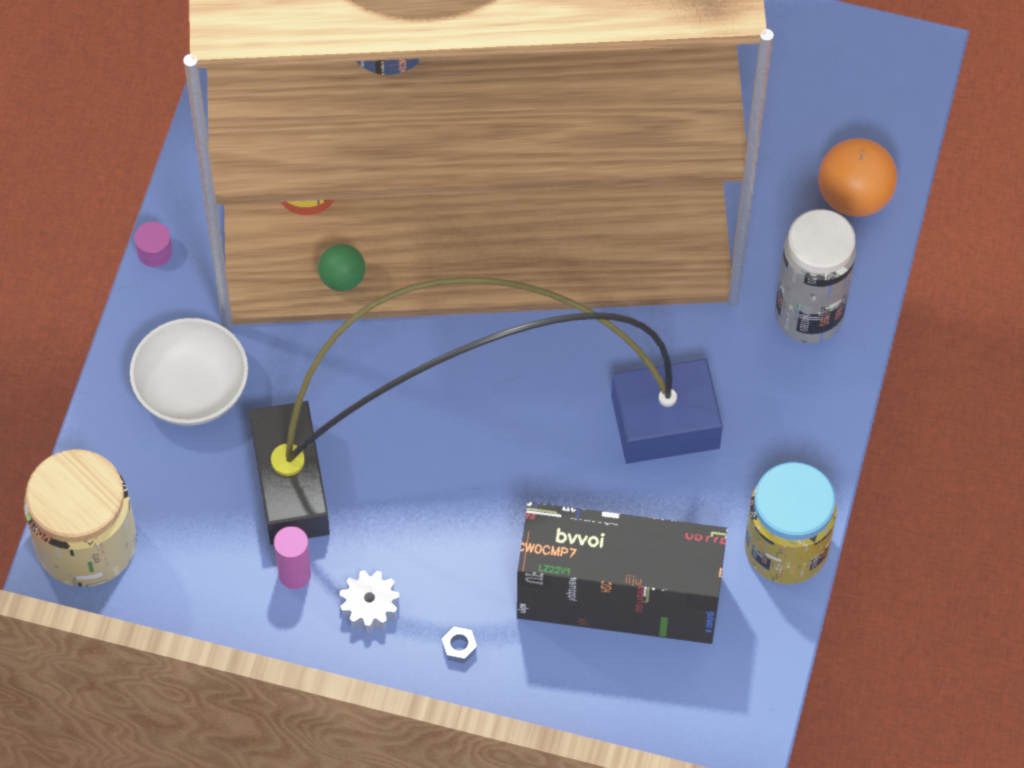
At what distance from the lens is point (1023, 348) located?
4.117 m

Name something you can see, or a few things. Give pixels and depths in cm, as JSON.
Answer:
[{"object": "bowl", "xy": [189, 371], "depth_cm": 318.5}, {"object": "ball", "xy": [341, 267], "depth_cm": 317.8}]

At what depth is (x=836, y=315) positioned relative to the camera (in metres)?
3.168

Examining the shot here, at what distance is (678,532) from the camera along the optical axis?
301.0cm

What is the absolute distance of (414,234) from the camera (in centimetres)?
324.0

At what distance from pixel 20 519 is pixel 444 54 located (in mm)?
1350

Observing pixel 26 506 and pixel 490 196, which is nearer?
pixel 26 506

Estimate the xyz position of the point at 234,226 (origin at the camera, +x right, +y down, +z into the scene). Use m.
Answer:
(-0.251, -0.142, 3.243)

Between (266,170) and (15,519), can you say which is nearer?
(266,170)

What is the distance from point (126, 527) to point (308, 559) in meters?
0.157

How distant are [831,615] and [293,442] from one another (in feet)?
3.447

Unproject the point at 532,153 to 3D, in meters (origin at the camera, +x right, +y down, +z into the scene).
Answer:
(0.017, -0.194, 3.028)

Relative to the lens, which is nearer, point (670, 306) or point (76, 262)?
point (670, 306)

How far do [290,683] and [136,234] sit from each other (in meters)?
0.607

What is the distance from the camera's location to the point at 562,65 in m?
3.068

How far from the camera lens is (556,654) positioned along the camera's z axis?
3069 millimetres

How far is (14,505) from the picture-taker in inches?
158.30

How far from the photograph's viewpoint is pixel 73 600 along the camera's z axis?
308.9cm
